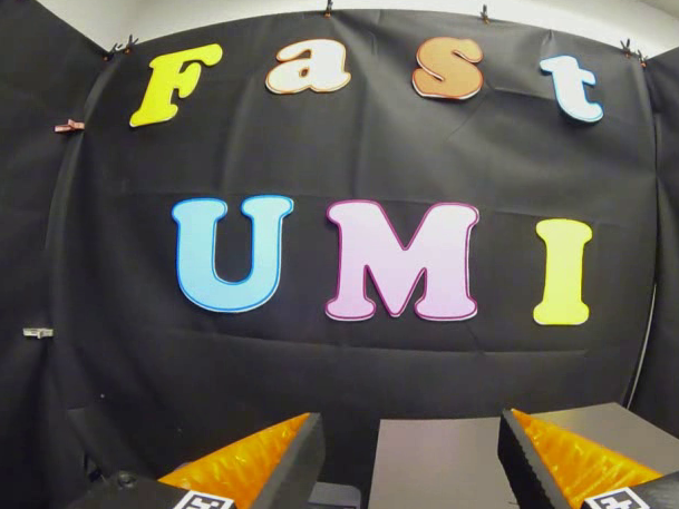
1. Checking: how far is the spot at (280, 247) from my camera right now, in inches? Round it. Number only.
34
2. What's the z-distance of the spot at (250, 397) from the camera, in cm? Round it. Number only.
82
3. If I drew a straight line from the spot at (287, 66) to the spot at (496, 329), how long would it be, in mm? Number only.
1005
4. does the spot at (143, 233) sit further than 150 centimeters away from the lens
no
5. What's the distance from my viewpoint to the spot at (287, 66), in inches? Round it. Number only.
37
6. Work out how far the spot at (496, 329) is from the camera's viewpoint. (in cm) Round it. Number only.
78
